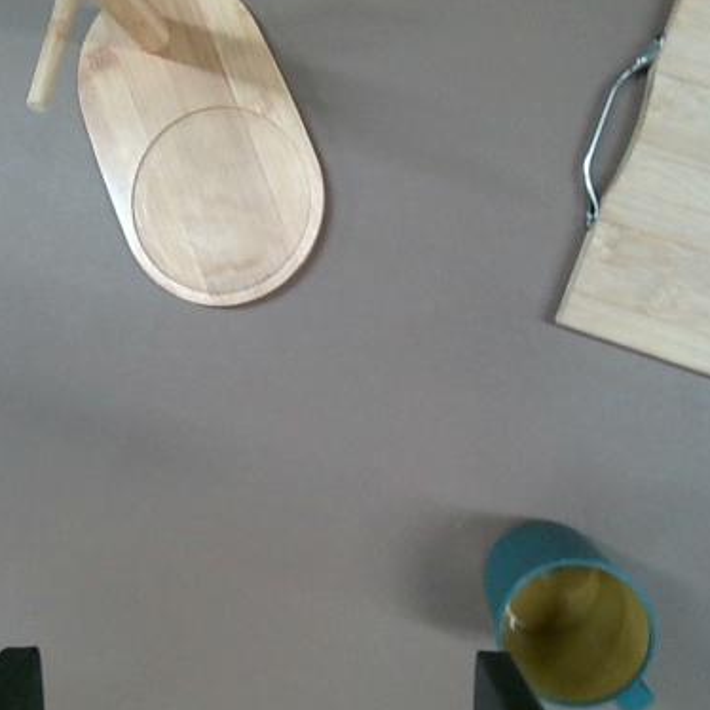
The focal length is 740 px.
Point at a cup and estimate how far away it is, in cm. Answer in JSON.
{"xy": [574, 623], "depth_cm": 46.6}
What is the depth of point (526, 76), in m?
0.455
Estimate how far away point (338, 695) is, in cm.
51.1
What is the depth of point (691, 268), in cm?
43.6
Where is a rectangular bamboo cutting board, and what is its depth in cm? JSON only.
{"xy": [674, 281], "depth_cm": 43.8}
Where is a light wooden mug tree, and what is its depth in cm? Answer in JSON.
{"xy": [204, 149], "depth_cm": 47.8}
